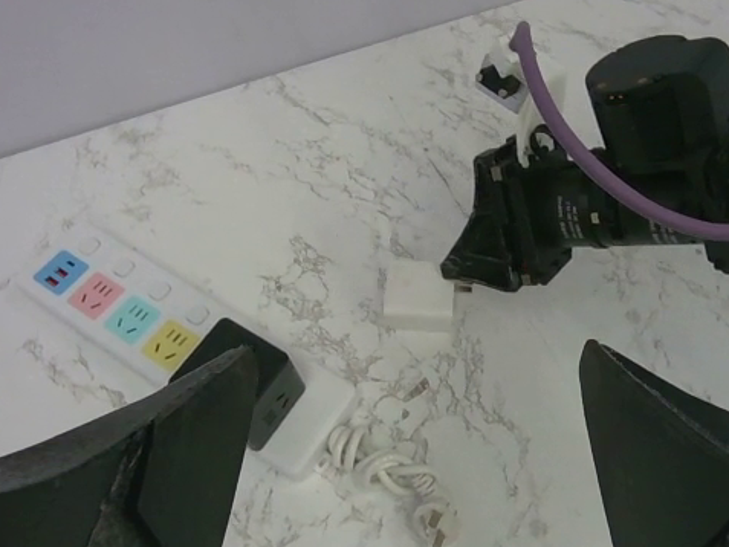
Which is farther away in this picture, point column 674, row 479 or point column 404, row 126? point column 404, row 126
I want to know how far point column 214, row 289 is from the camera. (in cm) 53.7
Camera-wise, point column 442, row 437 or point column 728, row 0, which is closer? point column 442, row 437
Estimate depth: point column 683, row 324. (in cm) 47.7
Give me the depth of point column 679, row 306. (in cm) 48.6
